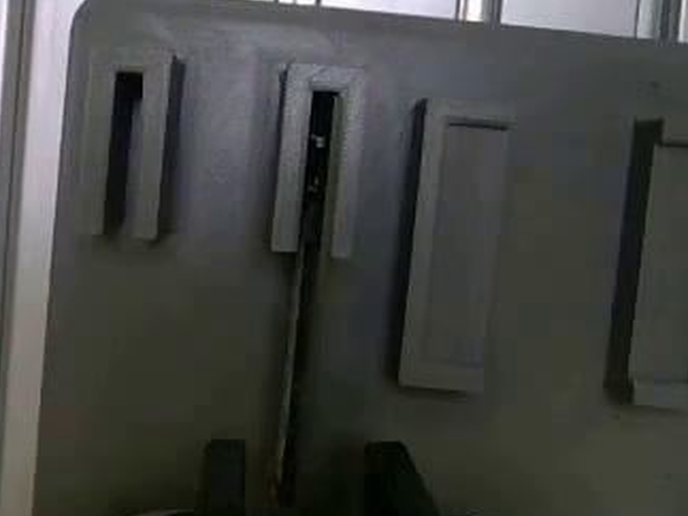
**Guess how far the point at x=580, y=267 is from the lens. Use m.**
0.184 m

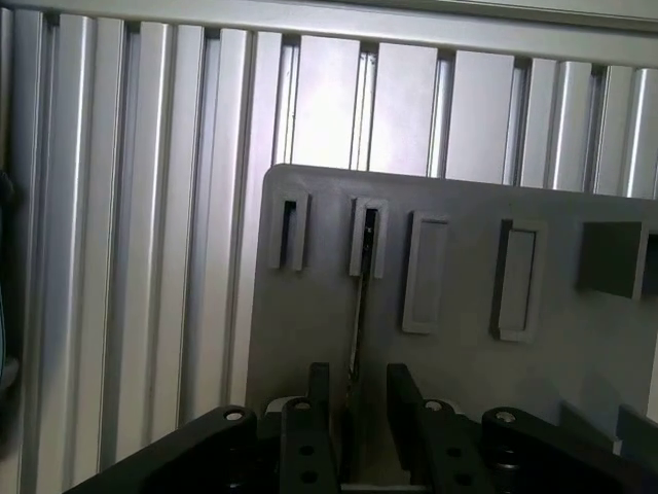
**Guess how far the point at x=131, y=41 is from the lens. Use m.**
0.204 m

